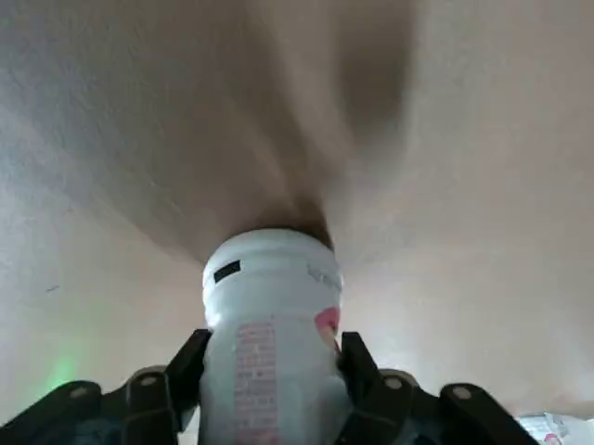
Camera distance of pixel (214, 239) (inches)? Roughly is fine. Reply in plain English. Pixel (214, 239) lies at roughly 6 inches from the camera.
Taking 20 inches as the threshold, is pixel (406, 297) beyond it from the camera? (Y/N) N.
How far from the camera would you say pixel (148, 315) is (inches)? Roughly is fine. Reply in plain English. Along the camera's viewing axis, pixel (148, 315) is 8 inches out.
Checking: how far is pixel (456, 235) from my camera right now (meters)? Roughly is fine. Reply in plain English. Pixel (456, 235) has a depth from the camera of 0.16 meters.
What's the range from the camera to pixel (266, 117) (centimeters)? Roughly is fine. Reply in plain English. The camera is separated from pixel (266, 117) by 11 centimeters.
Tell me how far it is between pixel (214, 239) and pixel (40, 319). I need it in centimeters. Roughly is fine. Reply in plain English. The distance of pixel (214, 239) from pixel (40, 319) is about 14 centimeters.
